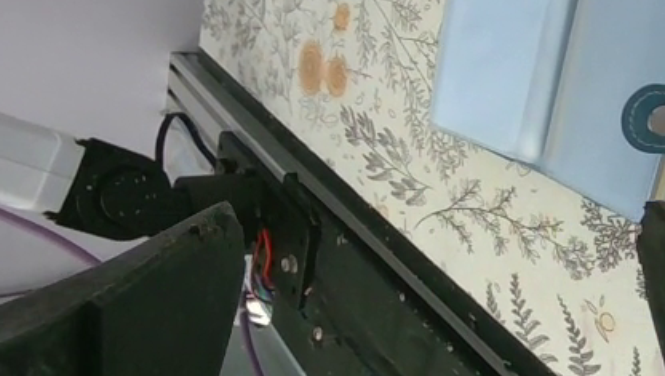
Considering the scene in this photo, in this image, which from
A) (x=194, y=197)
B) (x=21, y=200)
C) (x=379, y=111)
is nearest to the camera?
(x=379, y=111)

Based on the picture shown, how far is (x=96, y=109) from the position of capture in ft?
2.667

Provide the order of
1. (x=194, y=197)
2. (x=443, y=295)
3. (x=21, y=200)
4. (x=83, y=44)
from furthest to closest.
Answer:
(x=83, y=44) → (x=194, y=197) → (x=21, y=200) → (x=443, y=295)

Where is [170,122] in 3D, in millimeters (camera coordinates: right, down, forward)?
(-179, -76, 814)

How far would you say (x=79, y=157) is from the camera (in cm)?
50.3

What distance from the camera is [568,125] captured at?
0.266m

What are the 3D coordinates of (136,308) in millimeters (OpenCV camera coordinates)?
(-27, 17, 106)

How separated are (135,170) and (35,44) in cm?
31.8

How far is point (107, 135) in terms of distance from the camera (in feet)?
2.720

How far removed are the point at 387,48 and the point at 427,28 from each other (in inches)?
1.70

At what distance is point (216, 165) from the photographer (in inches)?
25.38

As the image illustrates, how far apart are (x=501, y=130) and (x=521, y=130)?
0.011 metres

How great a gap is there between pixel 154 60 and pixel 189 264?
28.63 inches

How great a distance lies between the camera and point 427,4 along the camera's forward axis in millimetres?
367

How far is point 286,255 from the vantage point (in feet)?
1.730

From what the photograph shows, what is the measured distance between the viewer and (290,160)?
535mm

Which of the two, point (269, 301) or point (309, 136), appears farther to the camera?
point (269, 301)

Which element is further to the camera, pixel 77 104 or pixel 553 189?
pixel 77 104

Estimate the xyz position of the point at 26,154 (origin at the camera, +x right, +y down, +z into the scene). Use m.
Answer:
(-0.198, -0.024, 0.489)

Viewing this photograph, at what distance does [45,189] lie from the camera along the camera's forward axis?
1.615 ft

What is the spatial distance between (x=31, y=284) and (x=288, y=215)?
18.69 inches

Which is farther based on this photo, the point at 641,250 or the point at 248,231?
the point at 248,231

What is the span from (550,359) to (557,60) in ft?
0.435
